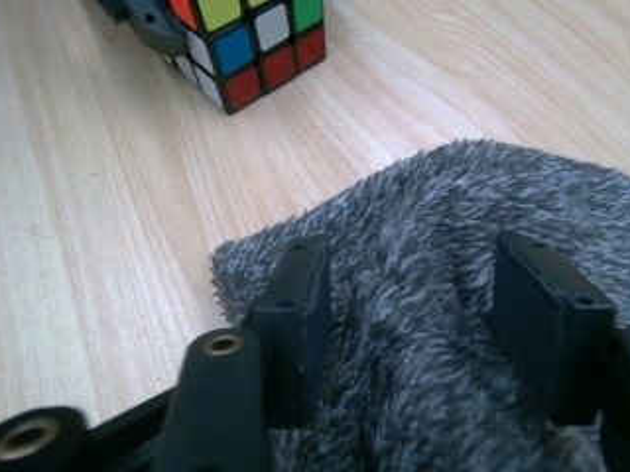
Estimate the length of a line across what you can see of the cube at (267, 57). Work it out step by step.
Real size ≈ 6.0 cm
Edges: (184, 57), (323, 57)
Apparent size = 323 - 184 = 139 px
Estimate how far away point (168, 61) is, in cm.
19.4
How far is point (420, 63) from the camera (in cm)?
20.2
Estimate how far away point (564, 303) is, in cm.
7.1
